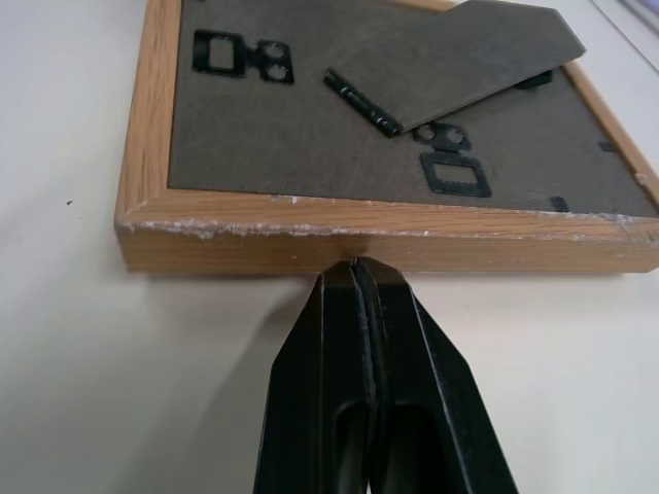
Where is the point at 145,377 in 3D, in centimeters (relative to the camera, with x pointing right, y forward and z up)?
(-3.9, 8.7, -2.8)

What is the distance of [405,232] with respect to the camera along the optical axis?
95 millimetres

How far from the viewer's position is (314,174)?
9.8 centimetres

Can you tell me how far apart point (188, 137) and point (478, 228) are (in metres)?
0.07

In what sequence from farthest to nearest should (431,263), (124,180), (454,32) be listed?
(454,32) → (431,263) → (124,180)

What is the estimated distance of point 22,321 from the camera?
8.7 centimetres

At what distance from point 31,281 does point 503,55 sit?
172 mm

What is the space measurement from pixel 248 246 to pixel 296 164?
0.081ft

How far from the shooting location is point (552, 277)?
0.15 m

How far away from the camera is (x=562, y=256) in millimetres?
123

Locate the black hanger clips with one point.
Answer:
(449,173)

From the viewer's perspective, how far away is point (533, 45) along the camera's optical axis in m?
0.17

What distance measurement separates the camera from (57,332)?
0.287 feet

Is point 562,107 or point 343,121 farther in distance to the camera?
point 562,107

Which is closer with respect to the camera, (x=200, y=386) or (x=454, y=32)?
(x=200, y=386)

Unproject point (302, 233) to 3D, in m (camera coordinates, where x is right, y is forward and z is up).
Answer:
(-0.005, 0.086, 0.003)

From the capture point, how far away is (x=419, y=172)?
4.36 inches

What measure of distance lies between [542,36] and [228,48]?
13.7 cm

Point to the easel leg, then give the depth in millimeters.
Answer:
(453, 62), 145 millimeters
